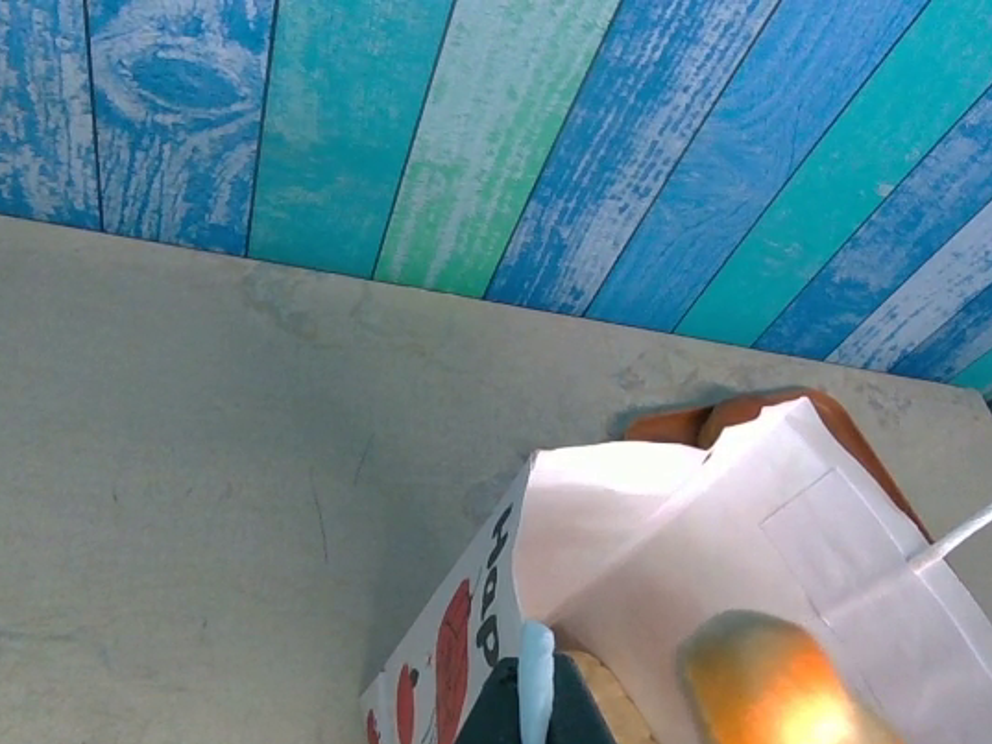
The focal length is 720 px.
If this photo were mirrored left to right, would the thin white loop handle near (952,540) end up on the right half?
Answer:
No.
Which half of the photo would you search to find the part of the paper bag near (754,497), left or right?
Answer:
Right.
